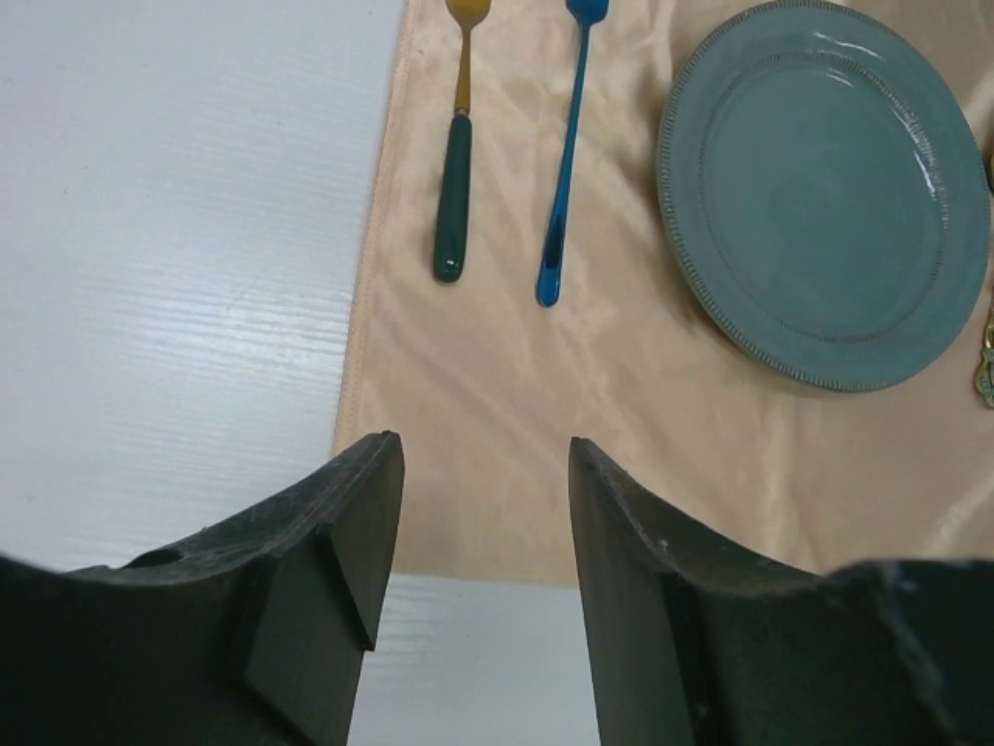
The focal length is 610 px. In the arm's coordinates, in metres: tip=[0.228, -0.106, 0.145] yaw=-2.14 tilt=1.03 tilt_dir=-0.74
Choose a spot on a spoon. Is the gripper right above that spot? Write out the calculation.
Spoon: at (550, 275)
Spot straight below the gripper: (417, 445)
Gap right in the picture ~ 0.063 m
Gap up in the picture ~ 0.084 m
Picture right, in the arm's axes = (cos(yaw), sin(yaw)) = (cos(-2.14), sin(-2.14)) = (-0.539, -0.842)
Picture up, in the arm's axes = (-sin(yaw), cos(yaw)) = (0.842, -0.539)
Move = gap right * picture right + gap up * picture up = 0.063 * (-0.539, -0.842) + 0.084 * (0.842, -0.539) = (0.037, -0.098) m
Goal = tip + move = (0.228, -0.106) + (0.037, -0.098) = (0.265, -0.204) m
Length of the move = sqrt(0.037**2 + (-0.098)**2) = 0.105 m
Lined up (within 0.02 m)? 0.105 >= 0.02, so no
